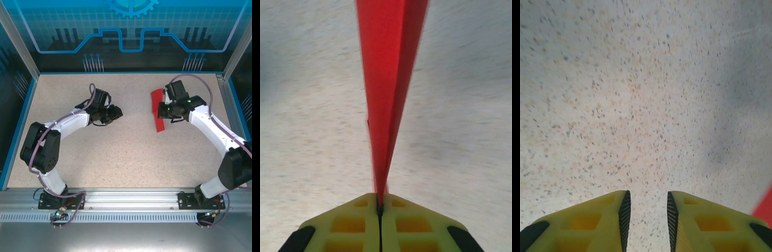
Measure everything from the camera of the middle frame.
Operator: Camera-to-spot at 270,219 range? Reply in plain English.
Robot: About 292 mm.
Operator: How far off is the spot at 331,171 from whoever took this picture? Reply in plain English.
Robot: The spot at 331,171 sits about 279 mm away.
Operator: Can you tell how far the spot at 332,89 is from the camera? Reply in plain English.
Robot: 288 mm or so.
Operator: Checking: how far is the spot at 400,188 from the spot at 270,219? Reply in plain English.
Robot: Looks like 200 mm.
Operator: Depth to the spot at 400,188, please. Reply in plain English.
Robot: Close to 258 mm.
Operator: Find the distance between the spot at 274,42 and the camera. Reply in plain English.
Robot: That's 315 mm.
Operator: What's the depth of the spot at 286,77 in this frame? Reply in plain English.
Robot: It's about 305 mm away.
